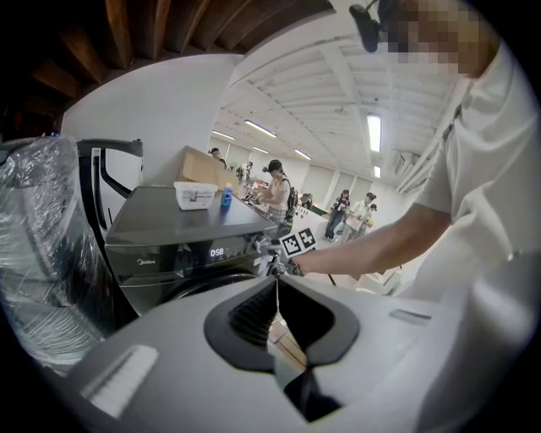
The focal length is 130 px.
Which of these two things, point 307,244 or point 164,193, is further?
point 164,193

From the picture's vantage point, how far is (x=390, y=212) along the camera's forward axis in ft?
11.19

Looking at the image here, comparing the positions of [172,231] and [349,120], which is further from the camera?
[349,120]

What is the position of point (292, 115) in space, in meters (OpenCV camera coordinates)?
(0.457, -2.387, 2.605)

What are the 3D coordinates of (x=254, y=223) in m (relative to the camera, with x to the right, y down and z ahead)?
(-0.083, 0.040, 0.524)

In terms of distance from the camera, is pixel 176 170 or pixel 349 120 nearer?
pixel 176 170

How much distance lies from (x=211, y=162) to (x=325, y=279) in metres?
2.40

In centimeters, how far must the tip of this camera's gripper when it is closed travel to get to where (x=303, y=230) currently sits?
26.2

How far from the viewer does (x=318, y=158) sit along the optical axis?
4.55 meters

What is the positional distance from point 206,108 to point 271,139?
12.253 feet

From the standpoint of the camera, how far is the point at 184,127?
3.616ft

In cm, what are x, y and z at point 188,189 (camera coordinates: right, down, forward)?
(-31.0, -8.9, 41.0)

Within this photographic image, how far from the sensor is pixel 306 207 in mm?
3846

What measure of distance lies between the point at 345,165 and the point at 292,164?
2.02 m

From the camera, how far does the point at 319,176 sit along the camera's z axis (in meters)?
4.68

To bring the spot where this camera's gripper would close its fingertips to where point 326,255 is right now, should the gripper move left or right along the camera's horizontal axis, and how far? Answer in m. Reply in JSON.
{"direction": "right", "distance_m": 0.141}

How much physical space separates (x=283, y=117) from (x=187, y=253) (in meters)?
3.64

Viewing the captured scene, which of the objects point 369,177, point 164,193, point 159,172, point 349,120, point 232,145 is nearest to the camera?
point 164,193

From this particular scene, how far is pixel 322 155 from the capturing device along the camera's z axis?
14.513 ft

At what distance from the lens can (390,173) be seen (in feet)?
10.26

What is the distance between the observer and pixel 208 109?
3.934 ft

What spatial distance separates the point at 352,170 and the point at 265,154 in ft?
11.22

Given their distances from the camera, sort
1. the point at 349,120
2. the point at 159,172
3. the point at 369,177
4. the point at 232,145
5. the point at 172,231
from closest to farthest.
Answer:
the point at 172,231 → the point at 159,172 → the point at 349,120 → the point at 369,177 → the point at 232,145

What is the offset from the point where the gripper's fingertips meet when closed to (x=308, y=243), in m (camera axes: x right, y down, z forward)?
(0.089, 0.029, 0.239)

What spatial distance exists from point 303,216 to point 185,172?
10.653ft

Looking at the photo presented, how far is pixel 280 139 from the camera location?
4.35 metres

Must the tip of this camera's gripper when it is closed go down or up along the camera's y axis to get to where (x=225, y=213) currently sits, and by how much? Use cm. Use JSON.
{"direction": "up", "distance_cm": 5.6}
